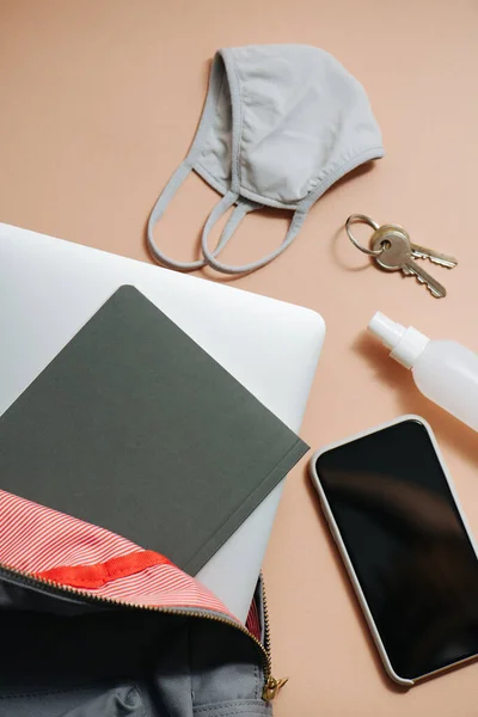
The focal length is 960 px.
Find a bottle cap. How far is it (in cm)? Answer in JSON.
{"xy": [399, 339], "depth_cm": 60.4}
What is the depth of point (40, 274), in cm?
55.1
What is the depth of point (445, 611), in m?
0.596
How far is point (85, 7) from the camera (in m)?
0.654
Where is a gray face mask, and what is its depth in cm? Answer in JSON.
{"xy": [273, 140], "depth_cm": 63.9}
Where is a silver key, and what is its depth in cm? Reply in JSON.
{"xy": [402, 256], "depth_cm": 63.5}
